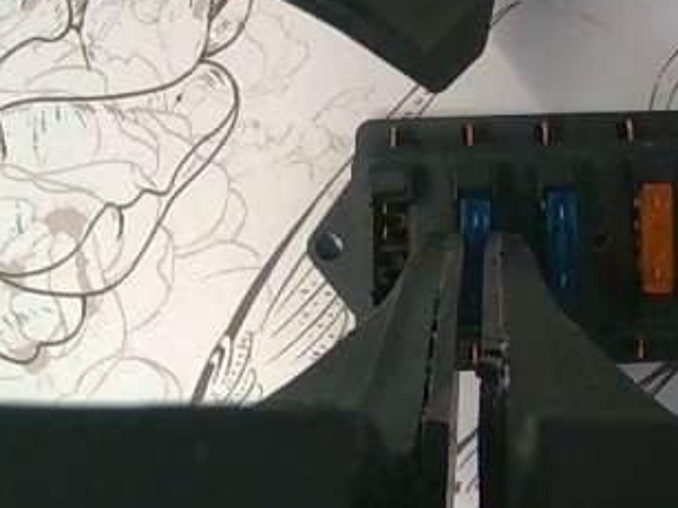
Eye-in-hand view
Q1. How far does the camera sit from the surface at (x=135, y=20)?
(A) 4.1 centimeters
(B) 19.3 centimeters
(C) 42.0 centimeters
(D) 8.9 centimeters
A1. (B) 19.3 centimeters

Q2. Let me check the distance from the surface at (x=592, y=319) to the surface at (x=135, y=20).
(A) 17.9 centimeters
(B) 27.5 centimeters
(C) 7.5 centimeters
(D) 11.6 centimeters
A2. (D) 11.6 centimeters

Q3. Identify the one closer to the camera: the surface at (x=592, y=319) or the surface at (x=60, y=228).
(A) the surface at (x=60, y=228)
(B) the surface at (x=592, y=319)
A3. (B) the surface at (x=592, y=319)

Q4. Work out how far the surface at (x=285, y=32) is from the camera's viewpoint.
(A) 18.9 centimeters
(B) 8.4 centimeters
(C) 12.6 centimeters
(D) 5.6 centimeters
A4. (A) 18.9 centimeters

Q5. What's the z-distance of the surface at (x=111, y=343) from the camera?
(A) 19.7 centimeters
(B) 84.4 centimeters
(C) 40.7 centimeters
(D) 9.5 centimeters
A5. (A) 19.7 centimeters

Q6. For this image, determine the depth of the surface at (x=107, y=193).
(A) 19.5 centimeters
(B) 10.1 centimeters
(C) 37.6 centimeters
(D) 5.3 centimeters
A6. (A) 19.5 centimeters

Q7. distance camera the surface at (x=69, y=36)
(A) 19.5 centimeters
(B) 9.7 centimeters
(C) 4.9 centimeters
(D) 39.0 centimeters
A7. (A) 19.5 centimeters

